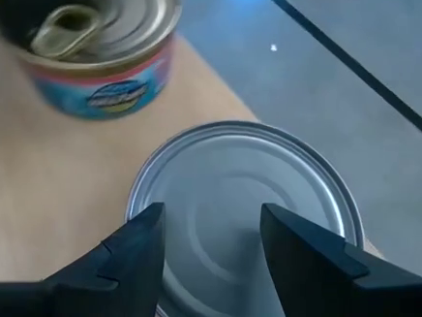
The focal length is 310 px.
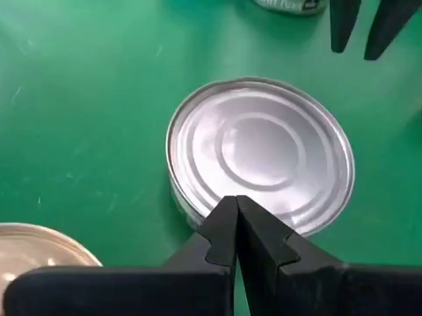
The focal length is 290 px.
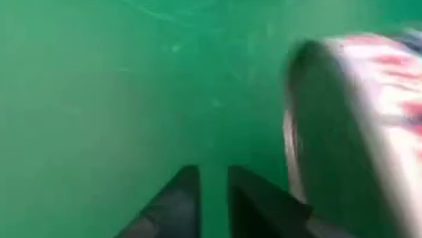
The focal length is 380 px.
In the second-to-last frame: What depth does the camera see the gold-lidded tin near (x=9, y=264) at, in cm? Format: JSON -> {"estimate_cm": 10.7}
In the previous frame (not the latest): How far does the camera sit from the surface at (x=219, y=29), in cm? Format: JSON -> {"estimate_cm": 21.8}
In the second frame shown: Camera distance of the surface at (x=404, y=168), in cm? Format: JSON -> {"estimate_cm": 17.3}
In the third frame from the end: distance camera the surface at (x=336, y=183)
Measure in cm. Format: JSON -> {"estimate_cm": 12.1}
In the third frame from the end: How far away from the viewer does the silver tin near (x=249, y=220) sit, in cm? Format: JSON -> {"estimate_cm": 11.1}
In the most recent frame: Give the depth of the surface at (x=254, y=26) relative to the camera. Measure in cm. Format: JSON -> {"estimate_cm": 16.8}
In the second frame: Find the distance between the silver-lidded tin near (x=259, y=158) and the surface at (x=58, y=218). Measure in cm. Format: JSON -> {"estimate_cm": 9.9}
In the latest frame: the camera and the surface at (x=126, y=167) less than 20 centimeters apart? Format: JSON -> {"estimate": true}
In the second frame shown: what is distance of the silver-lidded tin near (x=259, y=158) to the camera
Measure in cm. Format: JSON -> {"estimate_cm": 12.1}
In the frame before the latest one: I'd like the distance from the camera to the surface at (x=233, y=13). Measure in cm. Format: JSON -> {"estimate_cm": 23.0}
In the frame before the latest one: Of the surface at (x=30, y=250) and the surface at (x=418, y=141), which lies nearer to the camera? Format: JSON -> {"estimate": "surface at (x=30, y=250)"}
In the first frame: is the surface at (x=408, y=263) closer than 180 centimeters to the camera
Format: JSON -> {"estimate": true}
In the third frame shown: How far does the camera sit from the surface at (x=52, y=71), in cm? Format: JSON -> {"estimate_cm": 14.1}
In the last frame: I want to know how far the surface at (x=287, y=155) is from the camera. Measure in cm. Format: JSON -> {"estimate_cm": 15.3}
